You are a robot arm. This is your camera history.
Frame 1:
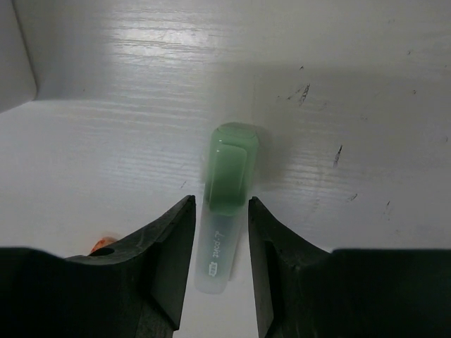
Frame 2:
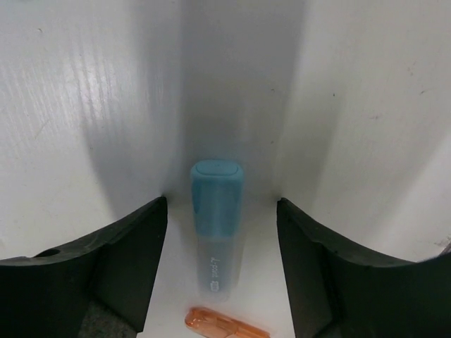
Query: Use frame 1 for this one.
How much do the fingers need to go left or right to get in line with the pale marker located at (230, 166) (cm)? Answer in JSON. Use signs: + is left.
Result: {"left_cm": -0.5}
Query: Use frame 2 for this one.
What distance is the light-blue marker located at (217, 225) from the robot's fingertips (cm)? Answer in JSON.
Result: {"estimate_cm": 1.5}
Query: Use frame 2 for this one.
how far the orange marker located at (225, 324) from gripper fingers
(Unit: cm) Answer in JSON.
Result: {"estimate_cm": 13.1}
